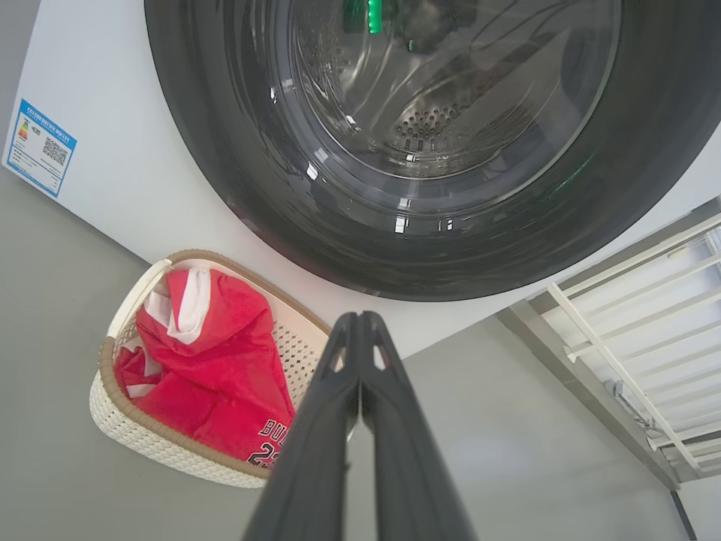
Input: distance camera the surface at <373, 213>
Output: Estimated at 0.440 m.
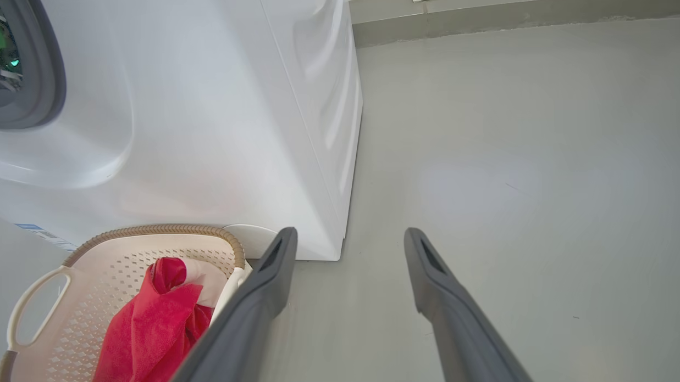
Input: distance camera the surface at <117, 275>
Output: Estimated at 0.423 m.
